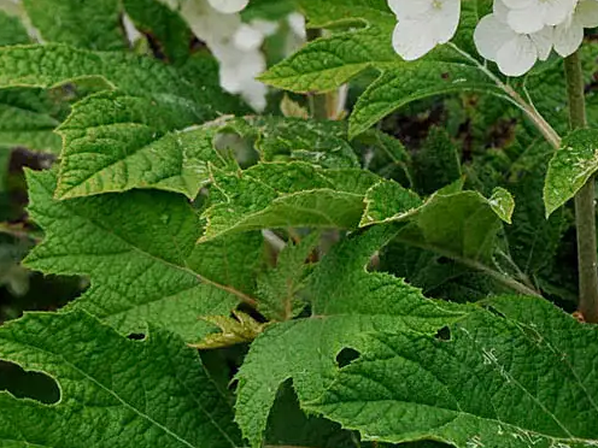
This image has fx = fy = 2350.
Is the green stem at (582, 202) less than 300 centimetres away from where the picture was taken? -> yes
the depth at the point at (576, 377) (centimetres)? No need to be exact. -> roughly 101 centimetres
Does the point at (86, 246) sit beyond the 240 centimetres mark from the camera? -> no
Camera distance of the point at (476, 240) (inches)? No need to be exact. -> roughly 42 inches
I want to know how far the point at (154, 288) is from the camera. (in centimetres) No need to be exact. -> roughly 109 centimetres
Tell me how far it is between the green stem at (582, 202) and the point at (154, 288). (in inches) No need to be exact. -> roughly 8 inches
